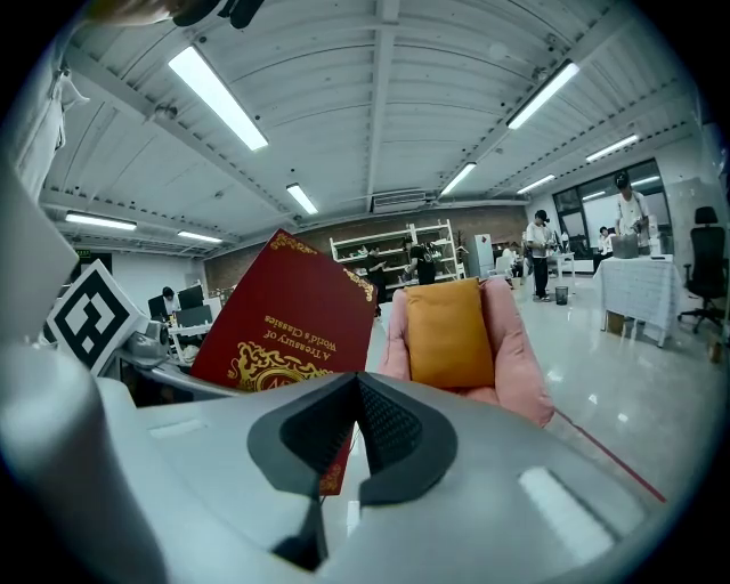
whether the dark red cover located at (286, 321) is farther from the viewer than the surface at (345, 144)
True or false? False.
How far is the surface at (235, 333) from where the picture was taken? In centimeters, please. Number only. 13.6
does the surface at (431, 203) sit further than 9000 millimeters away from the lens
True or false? False.
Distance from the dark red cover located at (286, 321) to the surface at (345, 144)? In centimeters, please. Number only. 280.4
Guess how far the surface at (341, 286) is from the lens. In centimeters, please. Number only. 22.2
